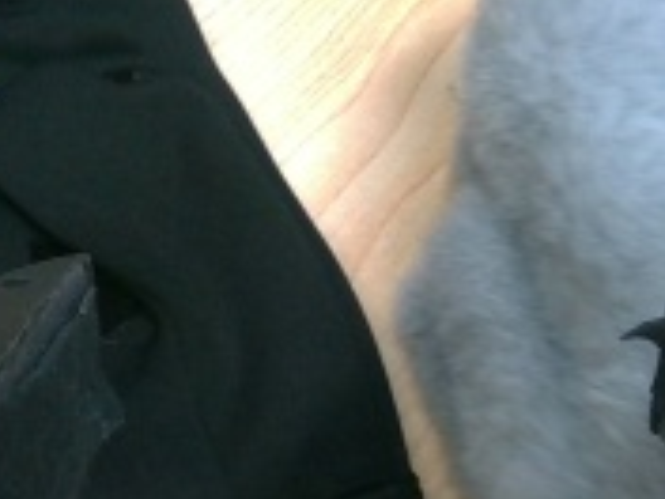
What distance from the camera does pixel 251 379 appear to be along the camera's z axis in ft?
0.52

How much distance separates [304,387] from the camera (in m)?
0.16

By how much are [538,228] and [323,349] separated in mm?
49

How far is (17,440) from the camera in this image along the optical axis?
0.08 meters

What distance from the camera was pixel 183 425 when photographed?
15.0cm

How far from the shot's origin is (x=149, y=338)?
0.16 meters

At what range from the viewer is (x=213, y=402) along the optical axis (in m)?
0.15

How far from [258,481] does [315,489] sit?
0.41 inches

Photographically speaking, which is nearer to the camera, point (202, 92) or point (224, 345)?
point (224, 345)

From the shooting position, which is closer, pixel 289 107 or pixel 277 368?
pixel 277 368

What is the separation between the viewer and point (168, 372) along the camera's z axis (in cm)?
15.6

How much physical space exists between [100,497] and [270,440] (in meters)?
0.03

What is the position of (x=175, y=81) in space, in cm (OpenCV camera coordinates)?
(-3.6, -3.9, 19.4)

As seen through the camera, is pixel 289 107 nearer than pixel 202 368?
No

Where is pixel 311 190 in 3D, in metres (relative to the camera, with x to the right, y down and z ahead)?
(-0.005, -0.014, 0.198)

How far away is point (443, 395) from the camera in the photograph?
0.557 ft

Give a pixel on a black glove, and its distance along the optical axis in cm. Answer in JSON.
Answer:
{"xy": [88, 228], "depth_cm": 16.9}
